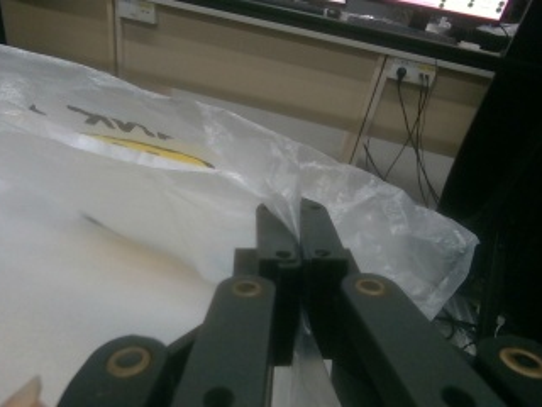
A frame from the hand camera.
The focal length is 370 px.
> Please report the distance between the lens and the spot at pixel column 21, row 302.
Approximately 27.9 cm
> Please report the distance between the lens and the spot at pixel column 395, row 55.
Approximately 151.6 cm
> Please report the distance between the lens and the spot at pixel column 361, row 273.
Approximately 7.5 cm
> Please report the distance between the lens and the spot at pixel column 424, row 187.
Approximately 173.6 cm
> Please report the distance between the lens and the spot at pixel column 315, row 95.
Approximately 168.1 cm
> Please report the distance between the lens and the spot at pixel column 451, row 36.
Approximately 165.4 cm
